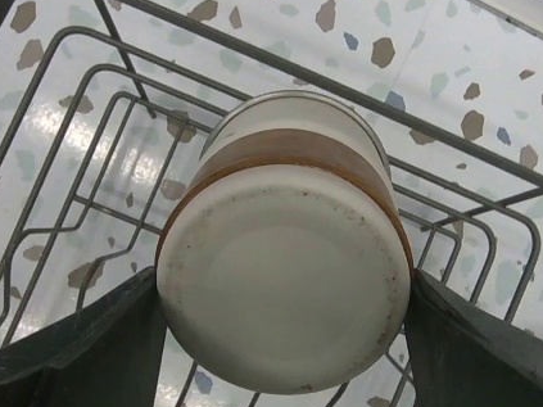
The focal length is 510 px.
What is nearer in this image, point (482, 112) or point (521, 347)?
point (521, 347)

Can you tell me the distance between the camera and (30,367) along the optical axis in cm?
7.6

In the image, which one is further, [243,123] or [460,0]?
[460,0]

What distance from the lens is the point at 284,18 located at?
308mm

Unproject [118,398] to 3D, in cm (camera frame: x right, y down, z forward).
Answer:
(-2.9, 3.7, 9.6)

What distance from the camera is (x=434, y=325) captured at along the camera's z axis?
104mm

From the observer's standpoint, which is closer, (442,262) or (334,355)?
(334,355)

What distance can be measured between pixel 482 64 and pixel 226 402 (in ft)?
0.843

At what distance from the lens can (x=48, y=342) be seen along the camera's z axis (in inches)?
3.52

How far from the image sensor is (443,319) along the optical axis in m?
0.099

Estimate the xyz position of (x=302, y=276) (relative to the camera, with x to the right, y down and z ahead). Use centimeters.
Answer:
(0.7, 1.7, 11.7)

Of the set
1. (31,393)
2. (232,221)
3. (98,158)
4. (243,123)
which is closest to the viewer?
(31,393)

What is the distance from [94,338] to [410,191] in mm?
235

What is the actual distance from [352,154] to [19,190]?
0.238 meters

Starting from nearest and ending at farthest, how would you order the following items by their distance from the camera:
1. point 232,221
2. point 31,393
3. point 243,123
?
point 31,393 < point 232,221 < point 243,123

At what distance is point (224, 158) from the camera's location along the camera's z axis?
0.411 feet

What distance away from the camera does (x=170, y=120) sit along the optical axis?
30.3cm

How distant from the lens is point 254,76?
1.002 feet

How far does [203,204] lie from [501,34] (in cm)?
27.3

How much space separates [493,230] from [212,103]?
0.187 m

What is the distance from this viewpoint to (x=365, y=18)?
1.013 ft

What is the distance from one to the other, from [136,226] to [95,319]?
202 millimetres

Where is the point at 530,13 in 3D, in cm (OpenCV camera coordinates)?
(16.6, -12.2, 31.7)
